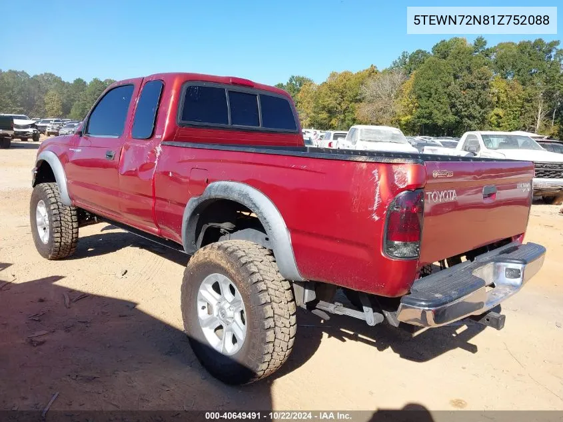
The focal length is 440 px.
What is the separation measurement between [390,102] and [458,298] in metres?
50.4

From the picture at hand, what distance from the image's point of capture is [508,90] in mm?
49656

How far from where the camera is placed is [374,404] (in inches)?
108

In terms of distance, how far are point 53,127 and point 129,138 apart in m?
49.6

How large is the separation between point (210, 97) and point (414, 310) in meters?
2.61

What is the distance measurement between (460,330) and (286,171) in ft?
7.92

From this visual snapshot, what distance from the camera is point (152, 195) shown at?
3.48m

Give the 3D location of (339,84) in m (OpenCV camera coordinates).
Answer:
(7.78, -16.98, 59.06)

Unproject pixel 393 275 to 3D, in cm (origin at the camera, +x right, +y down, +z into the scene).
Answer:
(54, 31, 212)

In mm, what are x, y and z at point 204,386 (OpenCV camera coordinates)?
(-499, 1130, 2840)

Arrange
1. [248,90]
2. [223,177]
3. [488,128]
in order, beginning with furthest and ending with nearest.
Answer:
[488,128] > [248,90] > [223,177]

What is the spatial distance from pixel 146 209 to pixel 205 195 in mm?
915

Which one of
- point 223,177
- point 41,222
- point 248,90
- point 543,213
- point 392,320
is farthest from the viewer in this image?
point 543,213

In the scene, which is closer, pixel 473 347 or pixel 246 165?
pixel 246 165

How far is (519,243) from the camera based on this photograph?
10.9 ft

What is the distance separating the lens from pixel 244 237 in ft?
10.1

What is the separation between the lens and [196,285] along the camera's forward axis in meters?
2.97

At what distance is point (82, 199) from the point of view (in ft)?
15.0

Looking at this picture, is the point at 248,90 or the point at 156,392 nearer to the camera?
the point at 156,392

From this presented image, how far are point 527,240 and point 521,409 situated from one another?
17.1 feet

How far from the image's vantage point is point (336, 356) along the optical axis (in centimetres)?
332

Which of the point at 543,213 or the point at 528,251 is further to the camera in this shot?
the point at 543,213

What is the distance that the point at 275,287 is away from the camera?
2.57 meters
